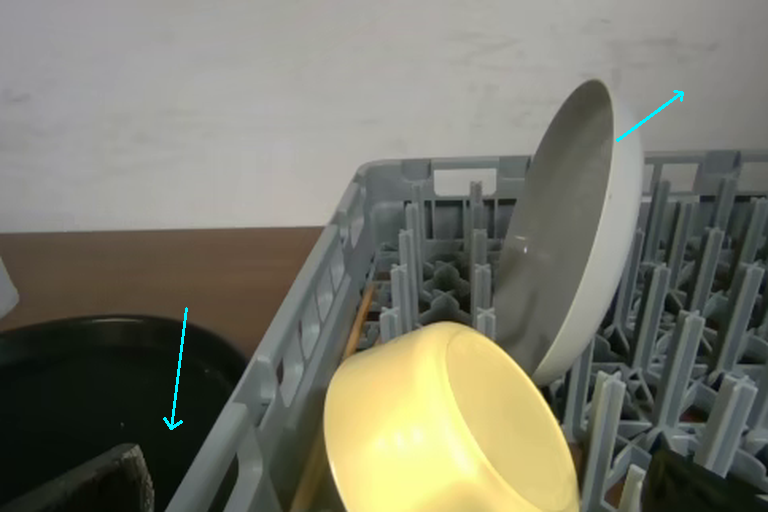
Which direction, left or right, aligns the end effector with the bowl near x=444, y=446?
right
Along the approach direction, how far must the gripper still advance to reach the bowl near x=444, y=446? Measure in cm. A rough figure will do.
5
